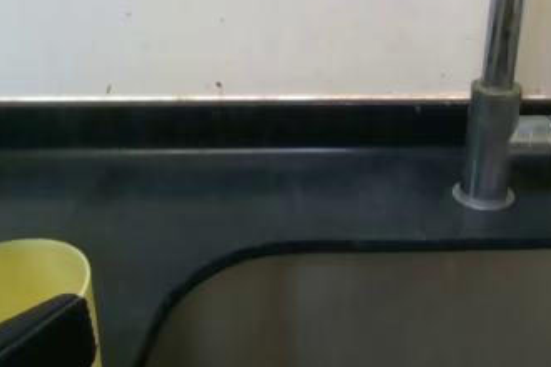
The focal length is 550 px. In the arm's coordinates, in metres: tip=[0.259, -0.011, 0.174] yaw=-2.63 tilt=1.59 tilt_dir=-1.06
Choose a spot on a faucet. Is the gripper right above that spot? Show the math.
Faucet: at (510, 39)
Where the gripper would land: below the picture
Error right in the picture ≈ 0.100 m
Error up in the picture ≈ 0.304 m
Picture right, in the arm's axes = (cos(yaw), sin(yaw)) = (cos(-2.63), sin(-2.63)) = (-0.872, -0.490)
Picture up, in the arm's axes = (-sin(yaw), cos(yaw)) = (0.490, -0.872)
Move = error right × picture right + error up × picture up = 0.100 × (-0.872, -0.490) + 0.304 × (0.490, -0.872) = (0.062, -0.314) m
New position = tip + move = (0.259, -0.011) + (0.062, -0.314) = (0.321, -0.325) m
Length of the move = √(0.062² + (-0.314)²) = 0.320 m
Lined up (within 0.02 m)? 0.320 ≥ 0.02, so no
